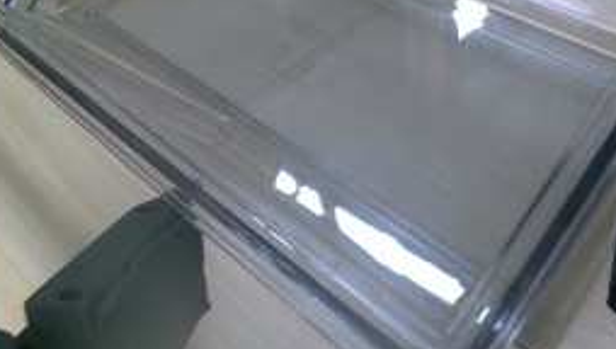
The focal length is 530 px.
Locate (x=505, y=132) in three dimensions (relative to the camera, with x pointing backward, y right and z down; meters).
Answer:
(-0.187, 0.073, -0.016)

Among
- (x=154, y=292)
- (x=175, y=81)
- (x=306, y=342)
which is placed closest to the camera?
(x=154, y=292)

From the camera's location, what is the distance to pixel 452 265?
159 millimetres

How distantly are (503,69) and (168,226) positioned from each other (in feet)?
0.546

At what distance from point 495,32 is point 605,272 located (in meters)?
0.115

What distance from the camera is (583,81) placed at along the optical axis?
197 millimetres

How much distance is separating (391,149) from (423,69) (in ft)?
0.146

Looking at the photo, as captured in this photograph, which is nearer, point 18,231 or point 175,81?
point 18,231

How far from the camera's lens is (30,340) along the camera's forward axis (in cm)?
6.7

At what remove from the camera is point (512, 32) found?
0.219 metres

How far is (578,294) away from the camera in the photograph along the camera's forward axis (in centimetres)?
14.4

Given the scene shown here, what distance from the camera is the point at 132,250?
0.077 m

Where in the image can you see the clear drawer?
(372, 100)

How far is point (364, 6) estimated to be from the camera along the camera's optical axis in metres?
0.245

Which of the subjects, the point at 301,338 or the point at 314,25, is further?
the point at 314,25

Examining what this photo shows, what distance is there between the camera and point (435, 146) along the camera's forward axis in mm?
189

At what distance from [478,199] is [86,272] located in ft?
0.433

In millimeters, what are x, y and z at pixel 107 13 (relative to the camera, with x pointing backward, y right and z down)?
(-271, -97, -79)
